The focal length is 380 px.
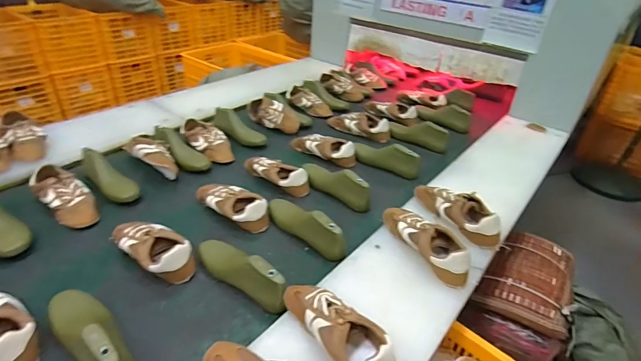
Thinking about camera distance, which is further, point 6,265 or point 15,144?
point 15,144

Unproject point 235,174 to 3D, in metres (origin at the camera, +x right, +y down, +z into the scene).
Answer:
(-0.259, -0.018, 1.158)

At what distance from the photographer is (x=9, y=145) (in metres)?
1.060

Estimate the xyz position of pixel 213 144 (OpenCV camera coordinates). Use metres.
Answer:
(-0.341, -0.115, 1.217)

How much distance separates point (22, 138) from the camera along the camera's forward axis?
1087 mm

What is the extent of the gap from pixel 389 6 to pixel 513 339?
4.712 ft

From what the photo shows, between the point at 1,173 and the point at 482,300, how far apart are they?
1.313 meters

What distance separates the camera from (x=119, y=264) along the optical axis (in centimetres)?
82.5

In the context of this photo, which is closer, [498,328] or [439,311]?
[439,311]

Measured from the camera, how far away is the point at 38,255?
0.852 meters

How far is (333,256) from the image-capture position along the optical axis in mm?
872

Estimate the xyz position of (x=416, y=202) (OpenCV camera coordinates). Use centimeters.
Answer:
(25.5, 5.7, 101.1)

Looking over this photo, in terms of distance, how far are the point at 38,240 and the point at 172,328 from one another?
43.8 cm

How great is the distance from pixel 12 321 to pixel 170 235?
0.300 m

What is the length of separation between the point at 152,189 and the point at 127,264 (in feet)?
1.020

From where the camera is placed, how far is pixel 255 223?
96.1cm

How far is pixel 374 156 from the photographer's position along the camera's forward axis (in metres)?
1.224

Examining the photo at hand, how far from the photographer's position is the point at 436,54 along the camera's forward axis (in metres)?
1.668

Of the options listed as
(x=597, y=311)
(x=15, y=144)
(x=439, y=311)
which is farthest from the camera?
(x=597, y=311)

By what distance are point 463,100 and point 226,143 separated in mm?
1056

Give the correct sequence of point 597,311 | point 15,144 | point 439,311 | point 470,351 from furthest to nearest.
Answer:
point 597,311 > point 15,144 > point 470,351 > point 439,311

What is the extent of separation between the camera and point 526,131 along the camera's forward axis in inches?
56.04

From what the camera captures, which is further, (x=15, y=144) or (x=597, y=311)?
(x=597, y=311)
